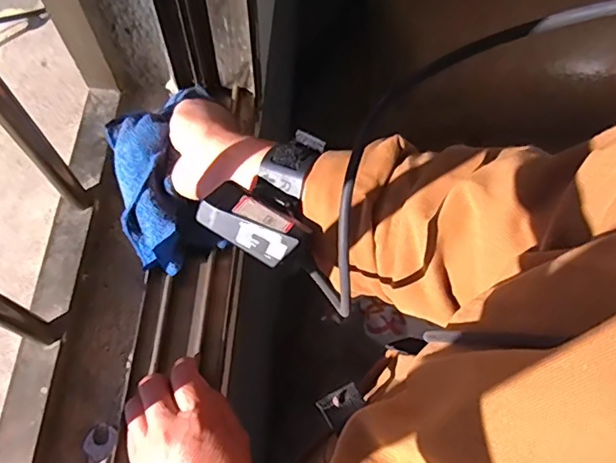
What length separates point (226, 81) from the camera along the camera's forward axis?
1.739 ft

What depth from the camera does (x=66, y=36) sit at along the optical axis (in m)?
0.472

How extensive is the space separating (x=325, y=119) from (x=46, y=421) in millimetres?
1249

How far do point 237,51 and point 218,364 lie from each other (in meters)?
0.279

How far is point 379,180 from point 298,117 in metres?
1.244

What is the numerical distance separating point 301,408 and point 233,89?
79.5 centimetres

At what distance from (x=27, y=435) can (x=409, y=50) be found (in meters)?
1.305

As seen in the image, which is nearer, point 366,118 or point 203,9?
point 203,9

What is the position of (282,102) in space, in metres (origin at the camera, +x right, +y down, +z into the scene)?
(-0.072, -0.359, 1.488)

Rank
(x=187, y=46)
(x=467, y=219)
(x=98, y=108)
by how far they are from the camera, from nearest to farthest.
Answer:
(x=467, y=219), (x=187, y=46), (x=98, y=108)

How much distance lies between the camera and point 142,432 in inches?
14.54

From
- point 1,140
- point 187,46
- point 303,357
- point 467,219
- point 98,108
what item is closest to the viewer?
point 467,219

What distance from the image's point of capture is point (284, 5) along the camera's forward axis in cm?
138.1

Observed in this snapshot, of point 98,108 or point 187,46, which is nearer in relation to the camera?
point 187,46

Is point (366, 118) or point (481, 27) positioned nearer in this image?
point (481, 27)

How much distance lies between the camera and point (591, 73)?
1.296 metres

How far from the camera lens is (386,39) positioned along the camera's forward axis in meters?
1.436

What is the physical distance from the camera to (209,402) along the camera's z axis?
37.9 centimetres

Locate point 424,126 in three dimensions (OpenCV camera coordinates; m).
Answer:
(0.315, -0.285, 1.442)

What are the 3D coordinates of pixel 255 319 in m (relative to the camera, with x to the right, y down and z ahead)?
(-0.112, 0.189, 1.149)

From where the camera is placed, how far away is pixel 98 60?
19.61 inches

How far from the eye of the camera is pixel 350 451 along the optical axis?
0.220 meters

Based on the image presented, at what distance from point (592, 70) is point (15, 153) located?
1.738m
